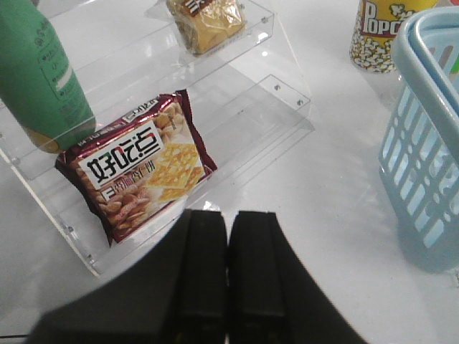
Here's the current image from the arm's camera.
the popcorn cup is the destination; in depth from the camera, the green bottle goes farther
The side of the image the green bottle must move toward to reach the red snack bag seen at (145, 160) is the right.
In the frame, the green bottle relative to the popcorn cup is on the left.
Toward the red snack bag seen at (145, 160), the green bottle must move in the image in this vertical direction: down.
